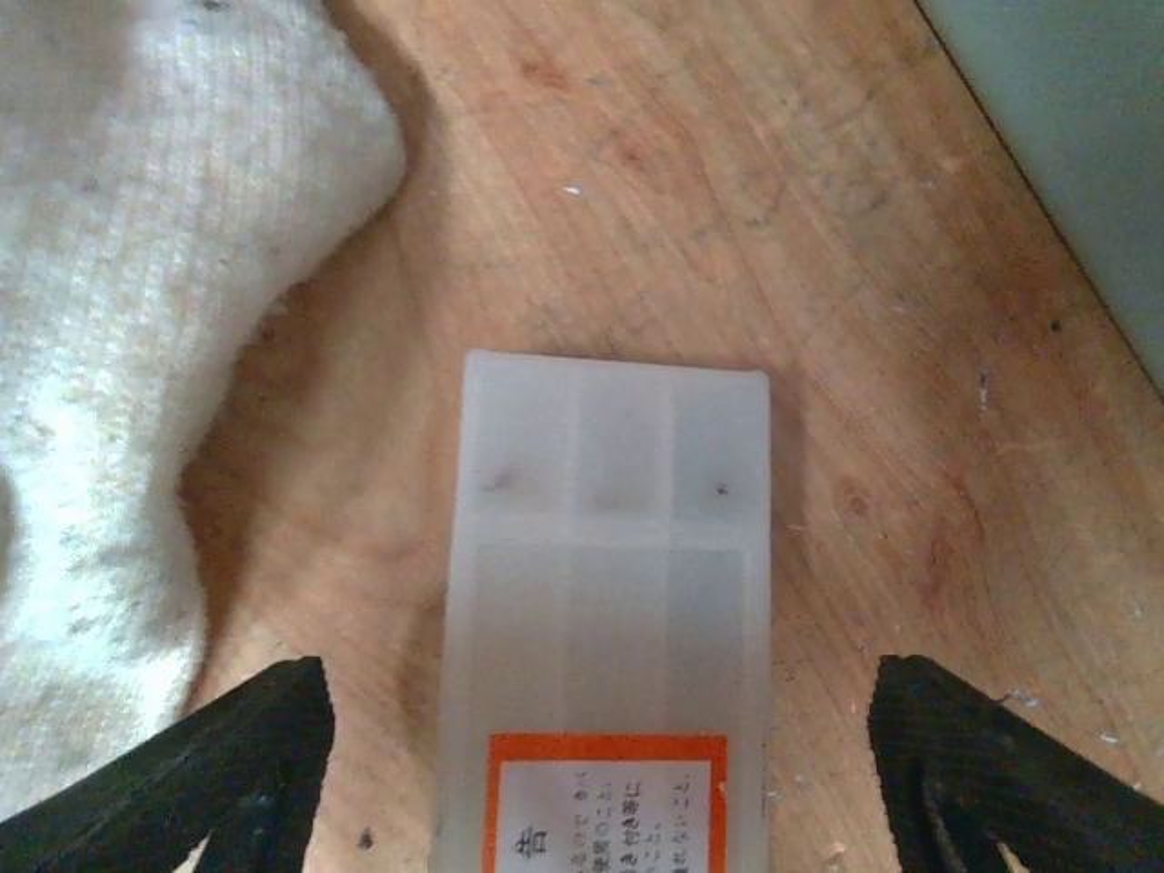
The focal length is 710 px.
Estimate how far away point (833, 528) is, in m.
0.128
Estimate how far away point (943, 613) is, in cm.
12.9
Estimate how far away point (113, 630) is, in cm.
8.9
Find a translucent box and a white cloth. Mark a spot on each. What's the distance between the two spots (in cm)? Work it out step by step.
Translucent box: pixel (610, 546), depth ≈ 10.4 cm
White cloth: pixel (128, 364), depth ≈ 8.1 cm
Gap in the image plane ≈ 6.1 cm
Depth gap = 10.4 - 8.1 = 2.3 cm
Total distance = sqrt(gap in the image plane^2 + depth gap^2) = sqrt(6.1^2 + 2.3^2) = 6.5 cm
